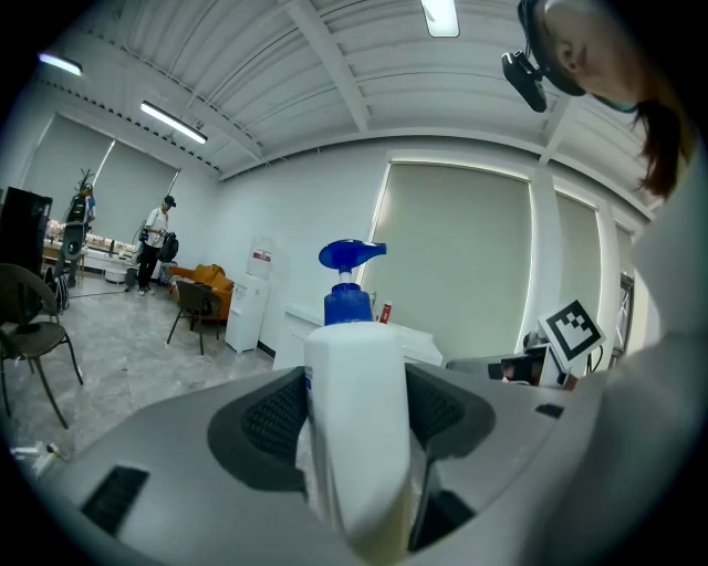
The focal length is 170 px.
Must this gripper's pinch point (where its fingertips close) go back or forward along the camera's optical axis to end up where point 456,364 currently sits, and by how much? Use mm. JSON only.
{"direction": "forward", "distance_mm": 74}

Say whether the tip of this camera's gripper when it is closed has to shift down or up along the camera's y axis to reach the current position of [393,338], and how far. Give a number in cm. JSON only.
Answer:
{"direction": "up", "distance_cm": 2.6}

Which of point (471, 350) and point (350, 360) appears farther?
point (471, 350)

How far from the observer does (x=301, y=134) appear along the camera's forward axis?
75.88 inches

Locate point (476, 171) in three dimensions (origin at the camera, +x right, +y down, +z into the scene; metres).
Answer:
(1.391, -1.283, 1.435)

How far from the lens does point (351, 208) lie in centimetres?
173.4

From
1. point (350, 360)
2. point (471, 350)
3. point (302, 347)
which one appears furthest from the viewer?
point (471, 350)

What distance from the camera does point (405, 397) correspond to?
0.238ft

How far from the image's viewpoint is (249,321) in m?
1.668

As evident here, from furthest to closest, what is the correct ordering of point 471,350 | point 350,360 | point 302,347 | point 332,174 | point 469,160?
point 332,174
point 469,160
point 471,350
point 302,347
point 350,360

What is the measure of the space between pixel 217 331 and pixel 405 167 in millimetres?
2969

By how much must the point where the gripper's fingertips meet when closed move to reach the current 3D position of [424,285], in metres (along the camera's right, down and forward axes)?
(0.644, -0.040, 1.369)

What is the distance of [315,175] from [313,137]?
67.2 cm

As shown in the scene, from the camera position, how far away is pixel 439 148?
1476 millimetres

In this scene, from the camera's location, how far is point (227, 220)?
2.588 metres

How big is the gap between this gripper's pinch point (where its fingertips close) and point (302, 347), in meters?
1.076

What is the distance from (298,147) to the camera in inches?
79.29

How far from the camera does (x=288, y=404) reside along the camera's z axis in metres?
0.065

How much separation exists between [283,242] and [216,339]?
1.434 m

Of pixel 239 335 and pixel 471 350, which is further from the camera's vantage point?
pixel 239 335

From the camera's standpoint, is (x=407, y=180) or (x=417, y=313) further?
(x=407, y=180)

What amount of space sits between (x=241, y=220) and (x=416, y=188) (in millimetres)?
2685

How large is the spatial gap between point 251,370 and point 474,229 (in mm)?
2570

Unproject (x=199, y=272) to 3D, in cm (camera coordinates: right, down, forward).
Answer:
(-271.6, -21.0, 232.7)

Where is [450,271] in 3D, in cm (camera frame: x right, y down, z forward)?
(89.7, -12.0, 141.9)

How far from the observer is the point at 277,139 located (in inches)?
81.40
